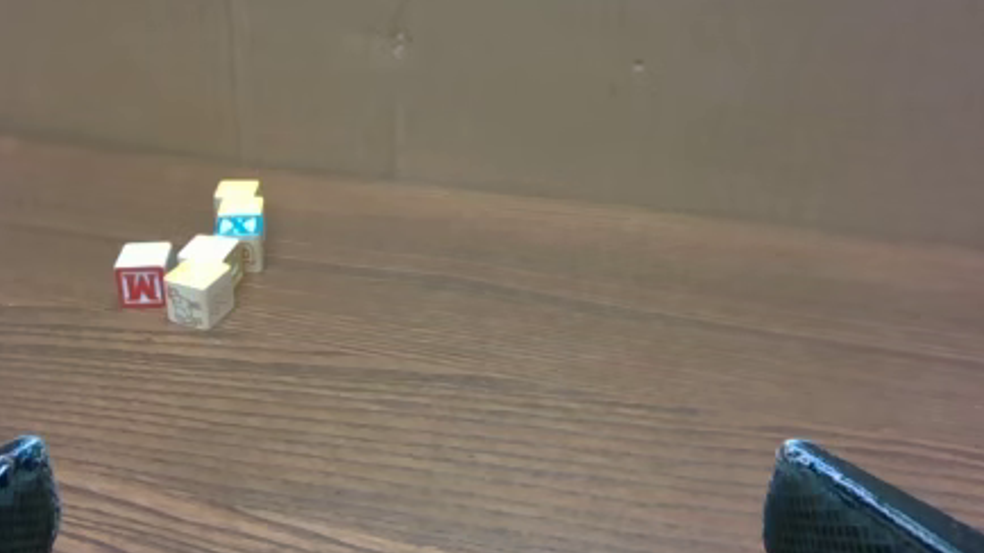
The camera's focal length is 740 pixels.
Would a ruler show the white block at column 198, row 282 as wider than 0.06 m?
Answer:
No
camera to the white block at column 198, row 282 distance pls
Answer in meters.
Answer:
0.434
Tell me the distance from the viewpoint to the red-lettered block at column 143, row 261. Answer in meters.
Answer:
0.454
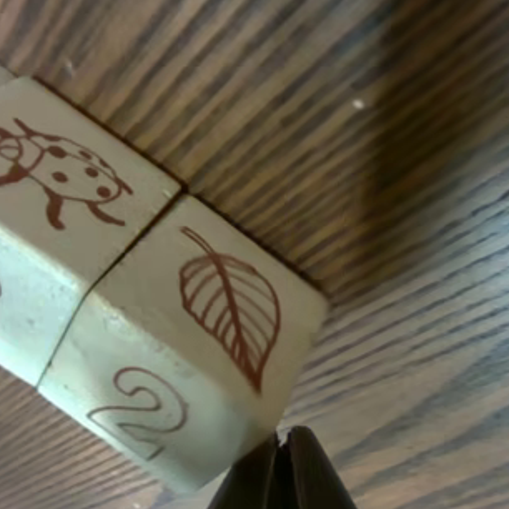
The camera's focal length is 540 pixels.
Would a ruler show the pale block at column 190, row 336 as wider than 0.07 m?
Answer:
No
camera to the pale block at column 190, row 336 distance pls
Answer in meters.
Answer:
0.075
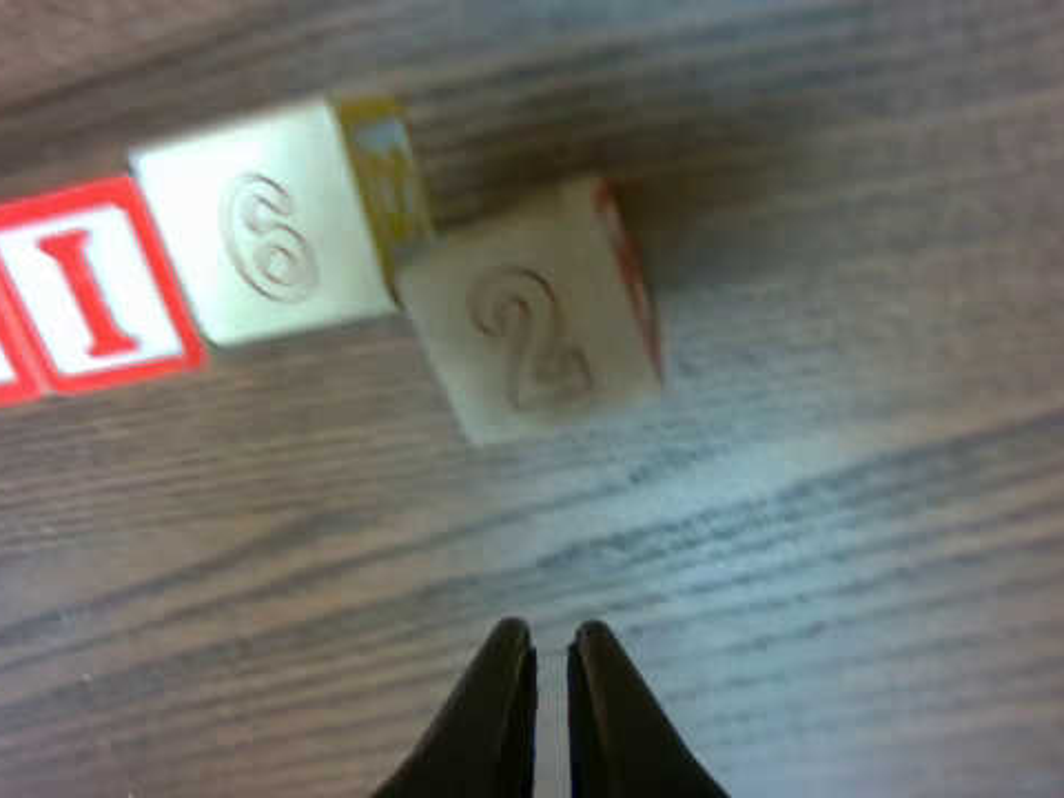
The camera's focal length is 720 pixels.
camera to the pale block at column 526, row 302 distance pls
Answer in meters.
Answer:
0.099
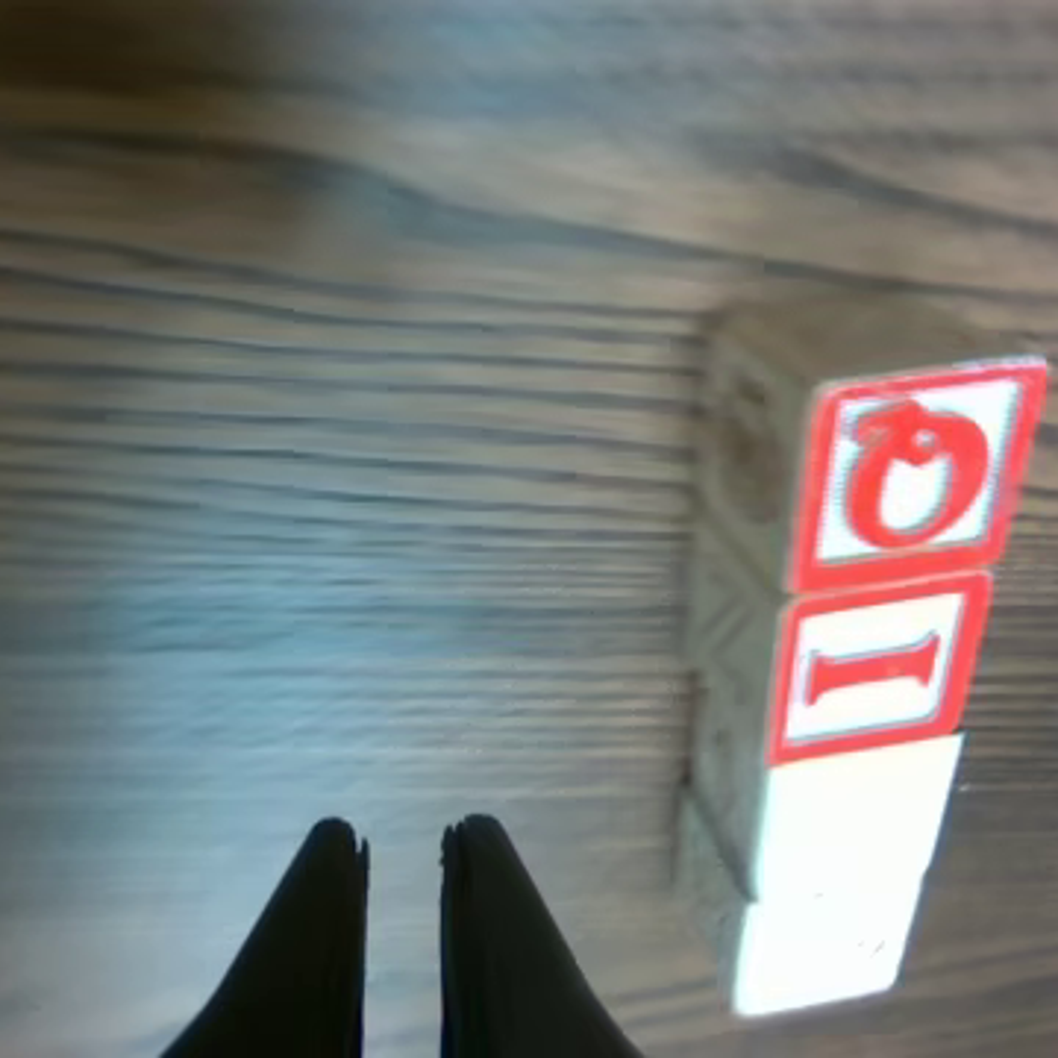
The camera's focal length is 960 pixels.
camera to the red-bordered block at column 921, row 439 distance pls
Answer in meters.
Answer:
0.116
